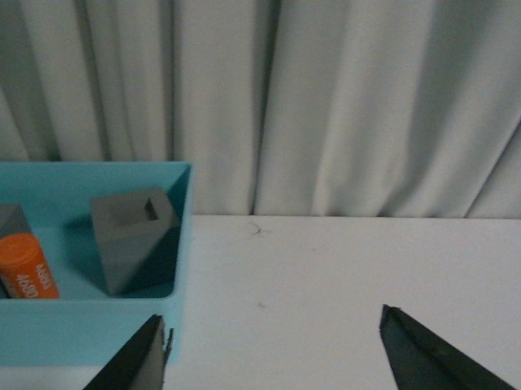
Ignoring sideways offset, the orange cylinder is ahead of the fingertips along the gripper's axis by 23cm.
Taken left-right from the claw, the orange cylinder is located 21cm to the left.
